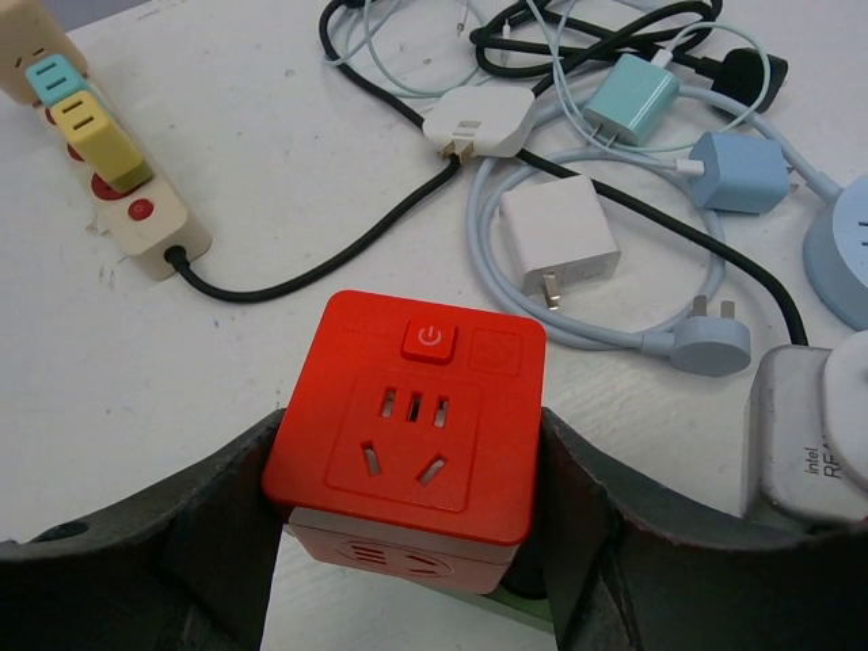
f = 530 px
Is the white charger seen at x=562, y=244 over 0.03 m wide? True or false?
True
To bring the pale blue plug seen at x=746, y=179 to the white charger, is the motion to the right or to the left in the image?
left
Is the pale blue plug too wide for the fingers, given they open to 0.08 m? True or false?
False
